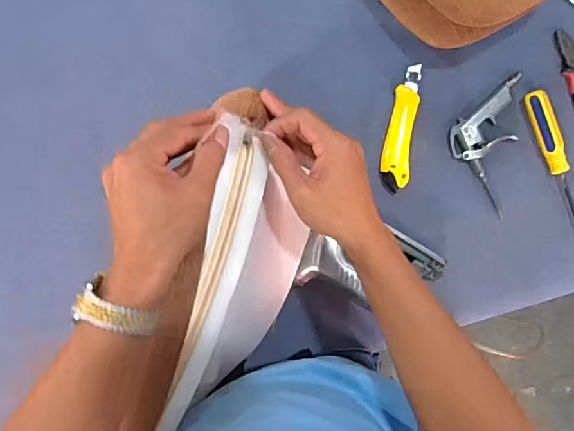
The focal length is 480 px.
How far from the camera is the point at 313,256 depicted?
0.59 metres

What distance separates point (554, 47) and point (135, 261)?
1.903 ft

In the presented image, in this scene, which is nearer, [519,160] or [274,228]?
[274,228]

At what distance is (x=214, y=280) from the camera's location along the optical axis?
1.485ft

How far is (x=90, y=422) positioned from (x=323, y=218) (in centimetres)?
20.9

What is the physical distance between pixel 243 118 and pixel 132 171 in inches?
4.55

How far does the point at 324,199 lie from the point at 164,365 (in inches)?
7.12

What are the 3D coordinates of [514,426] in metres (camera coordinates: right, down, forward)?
(0.175, 0.161, 0.352)

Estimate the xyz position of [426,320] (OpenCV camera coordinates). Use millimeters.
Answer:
(116, 85, 383)

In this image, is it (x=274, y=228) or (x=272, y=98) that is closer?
(x=272, y=98)

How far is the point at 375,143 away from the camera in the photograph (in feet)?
2.02

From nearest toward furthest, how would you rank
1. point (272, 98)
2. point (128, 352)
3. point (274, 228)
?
1. point (128, 352)
2. point (272, 98)
3. point (274, 228)

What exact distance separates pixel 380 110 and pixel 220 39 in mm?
228

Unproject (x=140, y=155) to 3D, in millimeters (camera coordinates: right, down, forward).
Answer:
(-100, -45, 365)

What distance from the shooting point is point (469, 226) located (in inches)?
24.12

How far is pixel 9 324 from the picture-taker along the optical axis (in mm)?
678

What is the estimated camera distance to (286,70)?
2.084 ft

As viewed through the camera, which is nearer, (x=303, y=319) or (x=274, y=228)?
(x=274, y=228)

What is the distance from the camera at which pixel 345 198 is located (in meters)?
0.40

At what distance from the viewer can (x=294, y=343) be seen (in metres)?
0.62

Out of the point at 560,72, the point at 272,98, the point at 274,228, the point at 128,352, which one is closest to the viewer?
the point at 128,352

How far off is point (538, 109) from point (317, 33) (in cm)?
30.9

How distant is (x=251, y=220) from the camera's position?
0.45m
